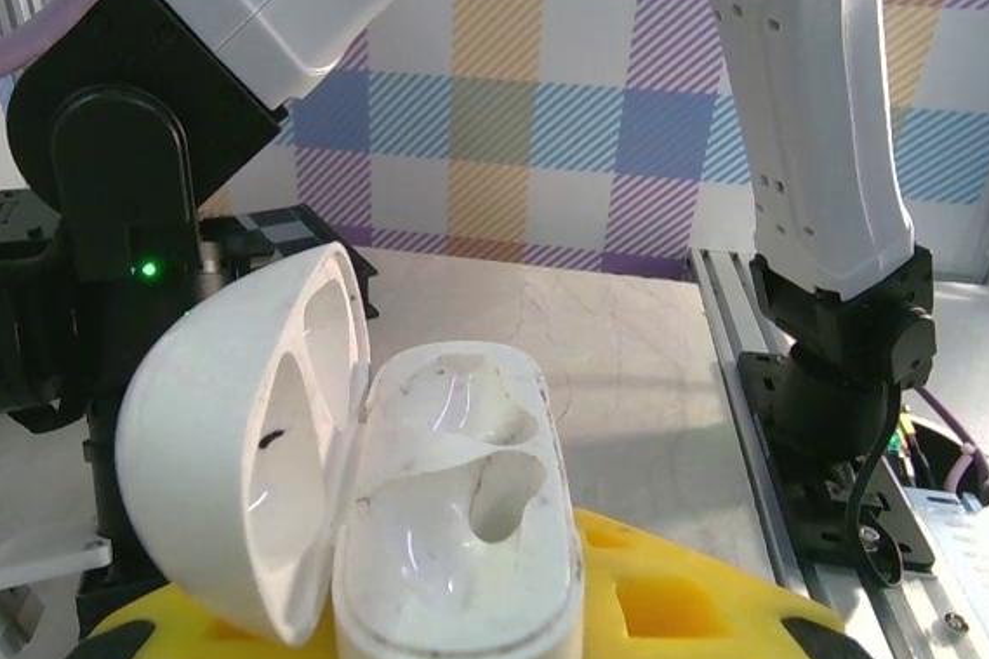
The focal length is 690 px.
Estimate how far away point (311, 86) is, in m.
0.210
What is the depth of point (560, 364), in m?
0.527
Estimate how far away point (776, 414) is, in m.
0.449
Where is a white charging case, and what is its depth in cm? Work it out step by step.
Location: (282, 480)
Edges: (159, 344), (580, 623)
Span in the image = √((580 - 159)² + (623 - 344)²) = 505 px
True span ≈ 4.2 cm
Depth = focal length × true span / span in the image = 690 × 4.2 / 505 = 5.7 cm
